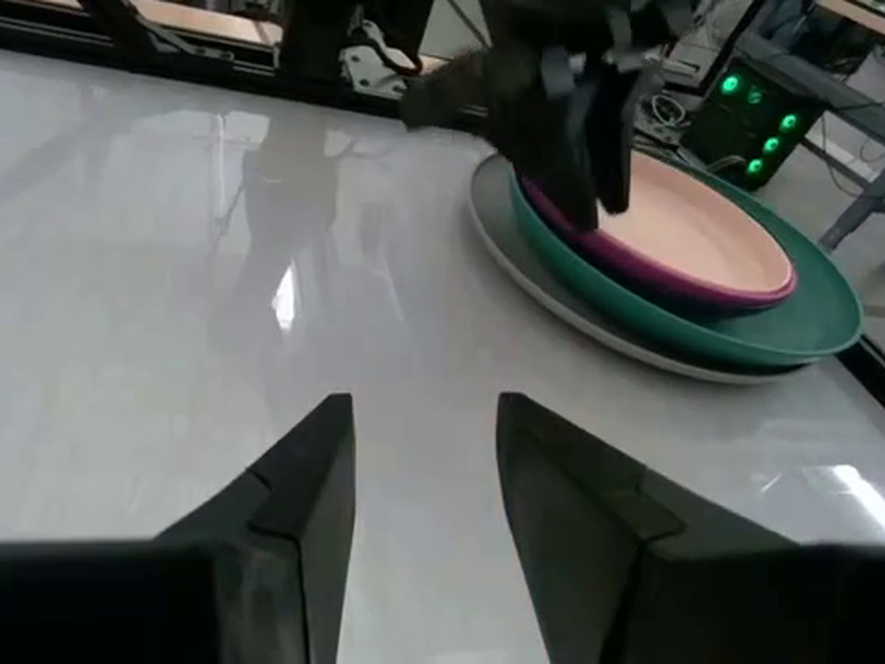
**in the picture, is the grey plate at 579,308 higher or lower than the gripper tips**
Higher.

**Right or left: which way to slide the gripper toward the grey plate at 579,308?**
Right.

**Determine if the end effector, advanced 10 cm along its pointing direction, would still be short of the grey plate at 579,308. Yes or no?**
Yes.

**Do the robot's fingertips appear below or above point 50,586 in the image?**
Above.

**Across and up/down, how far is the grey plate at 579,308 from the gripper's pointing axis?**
Right: 11.9 cm; down: 5.6 cm.

